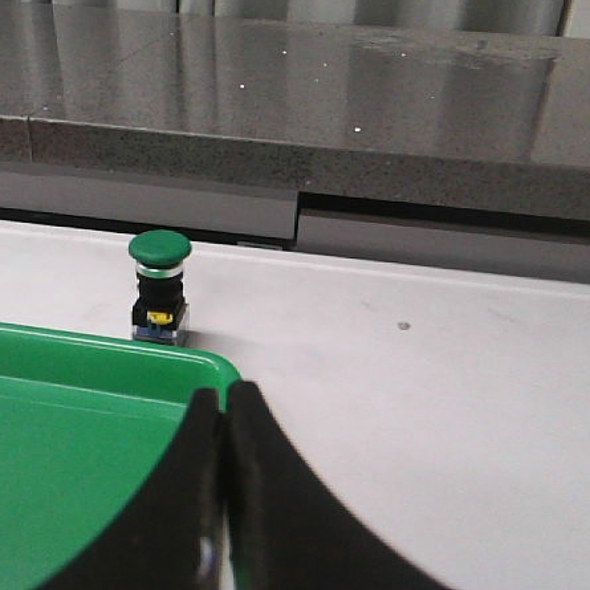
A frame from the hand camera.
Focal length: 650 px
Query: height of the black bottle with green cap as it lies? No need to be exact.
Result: Approx. 0.08 m.
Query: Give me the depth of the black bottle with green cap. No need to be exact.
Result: Approx. 0.40 m.
